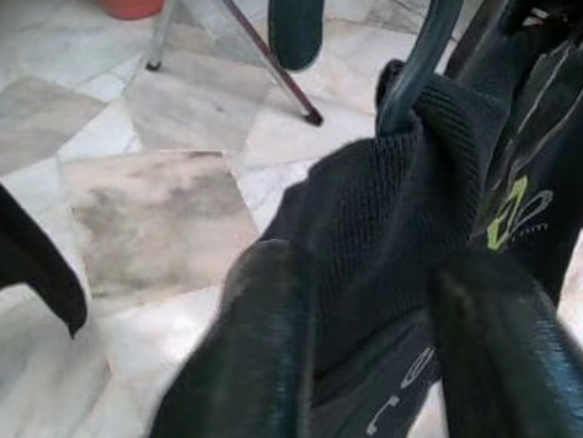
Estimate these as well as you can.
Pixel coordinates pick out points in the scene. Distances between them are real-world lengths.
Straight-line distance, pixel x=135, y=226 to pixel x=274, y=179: 260 millimetres.
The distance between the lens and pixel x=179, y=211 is 1072 millimetres.
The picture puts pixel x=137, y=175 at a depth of 1128 millimetres.
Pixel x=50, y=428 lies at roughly 903 millimetres from the camera.
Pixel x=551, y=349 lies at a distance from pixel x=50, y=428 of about 974 millimetres.
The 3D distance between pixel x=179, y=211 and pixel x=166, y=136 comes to 185 millimetres.
